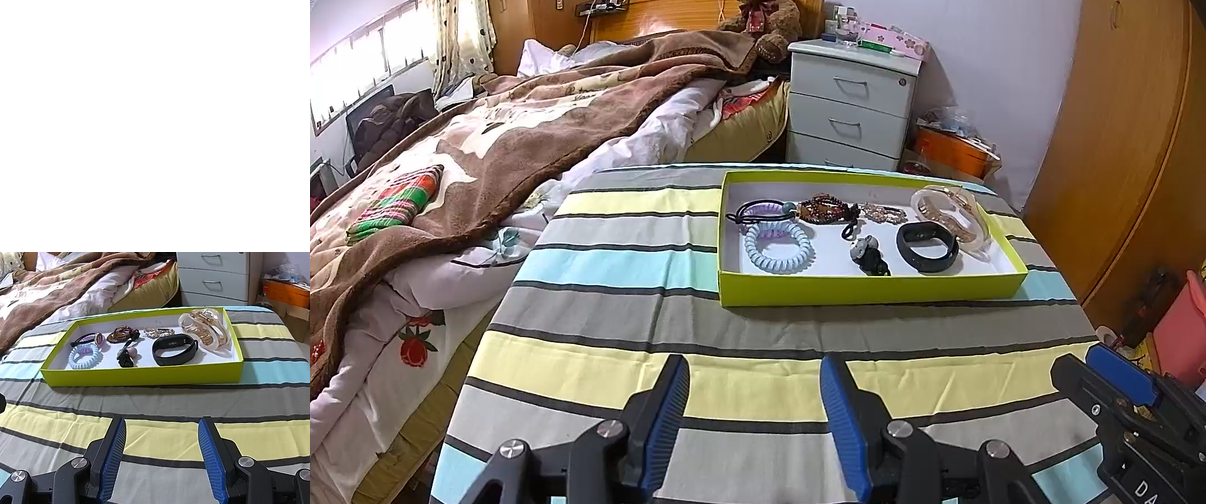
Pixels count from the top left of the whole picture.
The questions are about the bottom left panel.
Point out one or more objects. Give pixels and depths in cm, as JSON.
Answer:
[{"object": "tray", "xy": [142, 376], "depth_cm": 25.3}]

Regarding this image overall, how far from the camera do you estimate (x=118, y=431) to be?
0.10 m

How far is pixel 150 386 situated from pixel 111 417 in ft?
0.21

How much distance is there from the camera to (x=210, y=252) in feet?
2.74

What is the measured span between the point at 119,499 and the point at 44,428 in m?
0.14

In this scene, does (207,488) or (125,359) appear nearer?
(207,488)

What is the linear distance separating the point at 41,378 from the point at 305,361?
0.41 m

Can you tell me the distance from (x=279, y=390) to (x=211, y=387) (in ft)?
0.29

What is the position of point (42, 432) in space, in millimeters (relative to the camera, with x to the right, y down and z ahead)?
(-142, 69, 231)

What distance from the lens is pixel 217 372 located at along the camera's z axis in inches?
9.29

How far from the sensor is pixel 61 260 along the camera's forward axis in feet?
4.81

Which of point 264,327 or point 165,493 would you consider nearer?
point 165,493

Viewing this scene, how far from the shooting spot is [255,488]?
61mm

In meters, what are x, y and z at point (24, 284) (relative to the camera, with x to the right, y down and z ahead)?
(-1.070, -0.750, 1.335)

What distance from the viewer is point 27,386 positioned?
301 millimetres

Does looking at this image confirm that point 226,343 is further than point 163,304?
No

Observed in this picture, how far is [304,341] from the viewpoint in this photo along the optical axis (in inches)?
40.22

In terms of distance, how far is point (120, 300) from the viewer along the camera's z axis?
0.85 m
